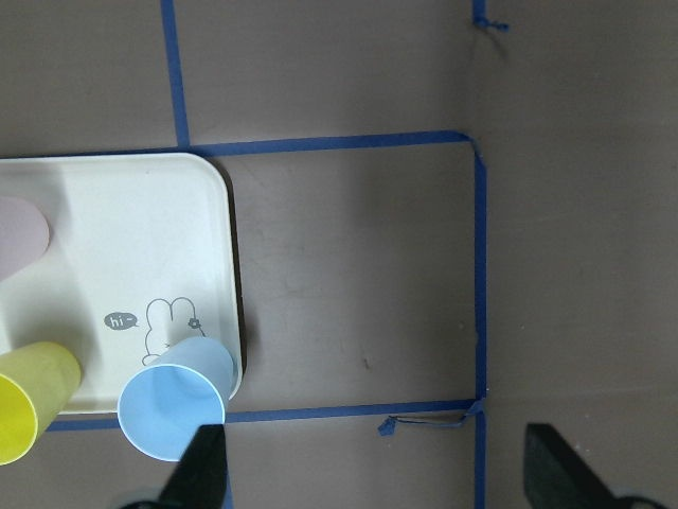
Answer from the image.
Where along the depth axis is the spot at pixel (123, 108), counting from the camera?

39.1 cm

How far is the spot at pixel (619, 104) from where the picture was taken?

39.3 cm

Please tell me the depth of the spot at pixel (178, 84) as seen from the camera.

38.8 cm

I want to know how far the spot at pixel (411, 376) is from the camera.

44.0 cm

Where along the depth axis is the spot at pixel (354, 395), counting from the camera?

44.4 cm

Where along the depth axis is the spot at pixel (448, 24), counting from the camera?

38.0 cm

